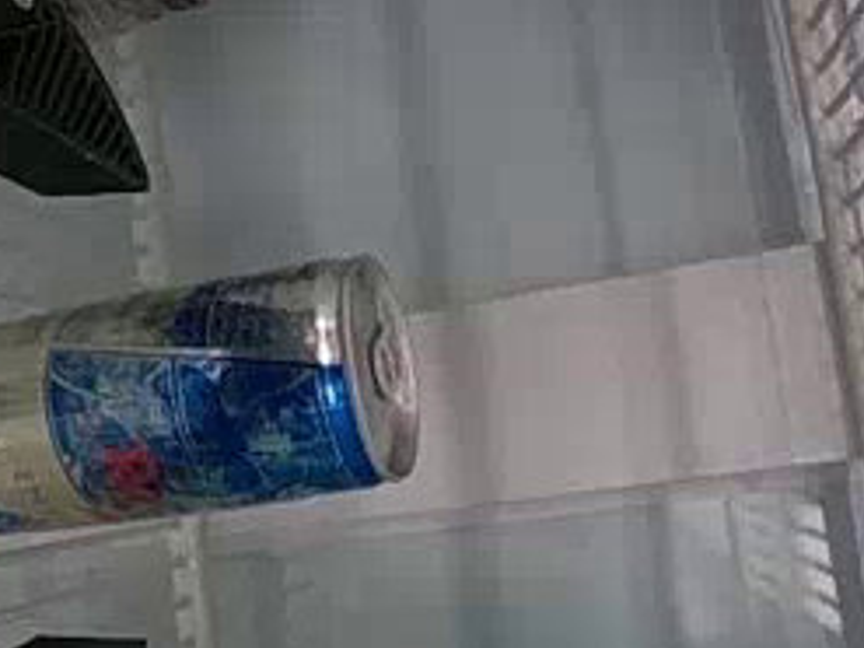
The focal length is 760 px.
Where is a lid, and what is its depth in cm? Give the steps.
Location: (379, 355)
Edges: (358, 257), (402, 473)
Apparent size = √((402 - 358)² + (473 - 257)²) = 220 px
Physical size ≈ 5.0 cm
Distance from the camera = focal length · physical size / apparent size = 760 · 5.0 / 220 = 17.3 cm
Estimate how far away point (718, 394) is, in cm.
29.1
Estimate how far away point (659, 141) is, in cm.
31.5
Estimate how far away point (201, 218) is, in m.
0.36
